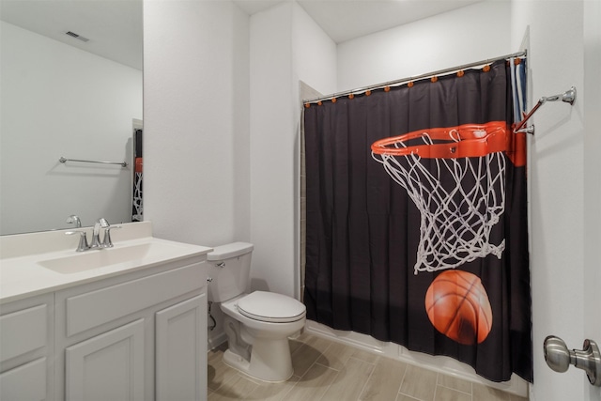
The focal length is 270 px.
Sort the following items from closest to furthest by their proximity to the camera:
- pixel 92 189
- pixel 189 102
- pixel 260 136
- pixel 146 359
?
pixel 146 359 → pixel 92 189 → pixel 189 102 → pixel 260 136

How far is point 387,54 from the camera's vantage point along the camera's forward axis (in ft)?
8.28

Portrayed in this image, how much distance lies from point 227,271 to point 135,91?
125 centimetres

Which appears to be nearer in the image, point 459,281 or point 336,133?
point 459,281

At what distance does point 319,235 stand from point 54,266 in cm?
156

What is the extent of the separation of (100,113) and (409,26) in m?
2.54

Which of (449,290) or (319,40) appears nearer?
(449,290)

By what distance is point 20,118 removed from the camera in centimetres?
120

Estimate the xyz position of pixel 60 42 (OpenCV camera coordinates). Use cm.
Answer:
(-118, -77, 131)

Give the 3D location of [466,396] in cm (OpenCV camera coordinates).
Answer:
(95, 112, 153)

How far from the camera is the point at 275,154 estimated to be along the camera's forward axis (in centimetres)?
223

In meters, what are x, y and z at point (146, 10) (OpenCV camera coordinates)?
(-0.93, -1.15, 1.62)

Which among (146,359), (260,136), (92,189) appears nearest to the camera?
(146,359)

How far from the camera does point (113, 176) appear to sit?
1.52 m

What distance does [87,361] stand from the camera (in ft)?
3.05

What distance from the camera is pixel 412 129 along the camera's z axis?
177cm

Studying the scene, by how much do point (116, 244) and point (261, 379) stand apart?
1176 mm

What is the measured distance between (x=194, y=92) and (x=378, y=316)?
6.71 ft

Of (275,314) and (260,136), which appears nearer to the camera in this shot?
(275,314)

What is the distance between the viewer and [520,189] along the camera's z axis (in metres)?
1.46

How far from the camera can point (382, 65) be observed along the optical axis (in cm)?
255

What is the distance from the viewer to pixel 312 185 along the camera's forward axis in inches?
85.4

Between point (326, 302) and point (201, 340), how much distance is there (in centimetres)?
106
